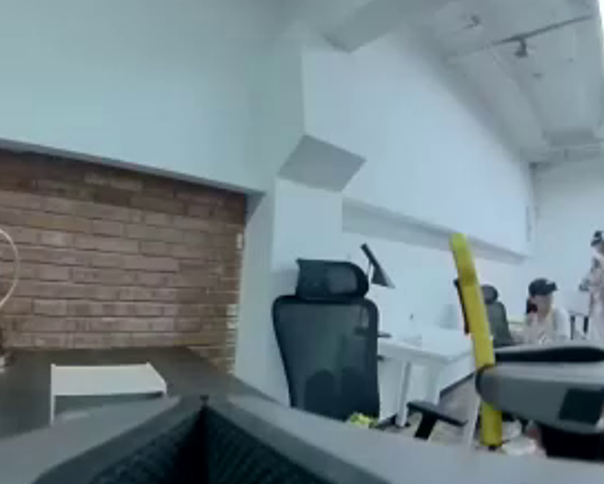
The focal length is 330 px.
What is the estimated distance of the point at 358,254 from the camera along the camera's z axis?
197.9 centimetres

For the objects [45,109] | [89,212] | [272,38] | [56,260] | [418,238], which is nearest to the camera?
[45,109]

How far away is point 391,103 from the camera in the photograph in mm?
2130

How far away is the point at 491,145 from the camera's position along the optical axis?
3.69 m

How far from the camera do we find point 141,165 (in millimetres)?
1008

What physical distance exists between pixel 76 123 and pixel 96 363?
0.77 m

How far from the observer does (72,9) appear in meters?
0.81

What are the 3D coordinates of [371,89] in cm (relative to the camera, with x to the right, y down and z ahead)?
(45.0, -90.5, 197.2)

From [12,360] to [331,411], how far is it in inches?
42.88

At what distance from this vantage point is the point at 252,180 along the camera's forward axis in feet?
4.35

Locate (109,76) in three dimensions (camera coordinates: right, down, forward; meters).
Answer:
(-0.612, -0.563, 0.916)

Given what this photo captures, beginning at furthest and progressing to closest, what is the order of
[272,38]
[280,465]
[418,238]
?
[418,238], [272,38], [280,465]

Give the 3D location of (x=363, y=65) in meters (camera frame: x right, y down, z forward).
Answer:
(0.407, -1.054, 1.943)

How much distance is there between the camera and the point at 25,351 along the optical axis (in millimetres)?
803

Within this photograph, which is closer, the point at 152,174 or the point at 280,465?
the point at 280,465

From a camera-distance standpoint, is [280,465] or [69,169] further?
[69,169]

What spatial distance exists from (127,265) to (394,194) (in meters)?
1.55

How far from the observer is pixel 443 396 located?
2.95 meters

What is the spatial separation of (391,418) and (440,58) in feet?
9.86

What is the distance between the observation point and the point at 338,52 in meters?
1.44

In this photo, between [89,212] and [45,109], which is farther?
[89,212]

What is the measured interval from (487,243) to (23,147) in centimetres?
368.6

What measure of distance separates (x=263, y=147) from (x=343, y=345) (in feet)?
2.80
